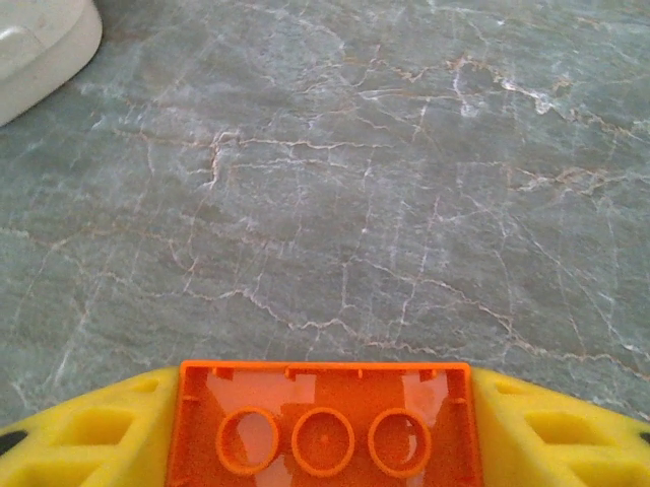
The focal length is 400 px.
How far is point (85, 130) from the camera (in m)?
0.133
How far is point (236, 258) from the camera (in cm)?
11.3
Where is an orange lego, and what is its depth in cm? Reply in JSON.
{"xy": [258, 423], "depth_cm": 8.9}
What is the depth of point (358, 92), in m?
0.137
